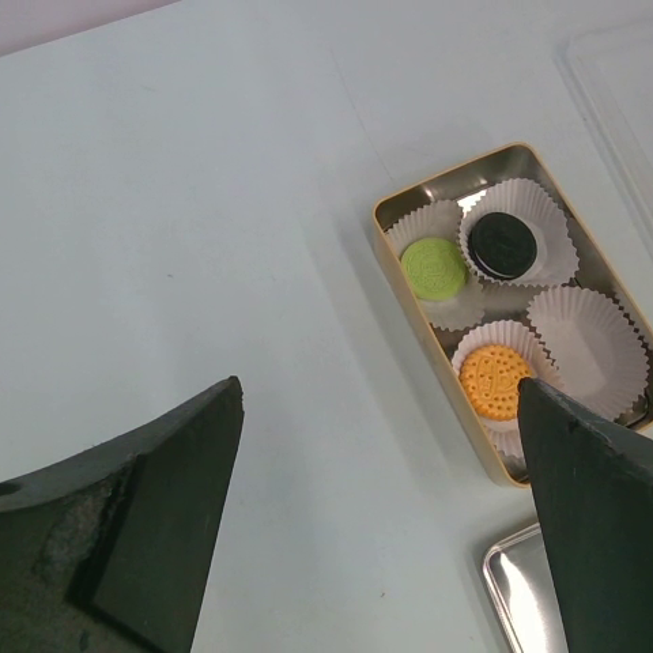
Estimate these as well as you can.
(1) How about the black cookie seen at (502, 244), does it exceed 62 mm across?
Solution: no
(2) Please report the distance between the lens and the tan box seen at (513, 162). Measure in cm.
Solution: 35 cm
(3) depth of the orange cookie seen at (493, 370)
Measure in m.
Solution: 0.33 m
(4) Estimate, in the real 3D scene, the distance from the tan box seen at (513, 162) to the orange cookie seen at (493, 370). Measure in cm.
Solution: 14 cm
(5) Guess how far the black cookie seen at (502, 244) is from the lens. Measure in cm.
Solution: 35 cm
